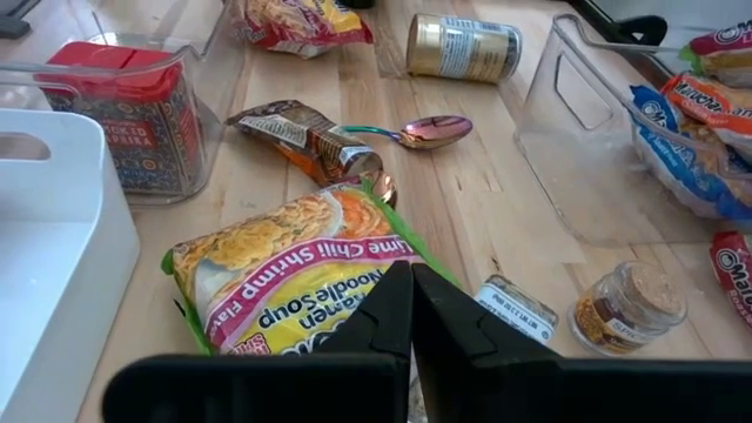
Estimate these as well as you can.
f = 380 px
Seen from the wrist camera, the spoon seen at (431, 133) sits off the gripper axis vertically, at 0.5 cm up.
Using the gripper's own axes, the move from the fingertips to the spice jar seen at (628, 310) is 12.6 cm to the right, 6.6 cm down and 7.8 cm forward.
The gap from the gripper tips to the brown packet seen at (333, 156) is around 17.9 cm.
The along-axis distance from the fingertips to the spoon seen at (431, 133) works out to 23.3 cm.
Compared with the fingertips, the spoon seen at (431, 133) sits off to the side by 3.7 cm to the right.
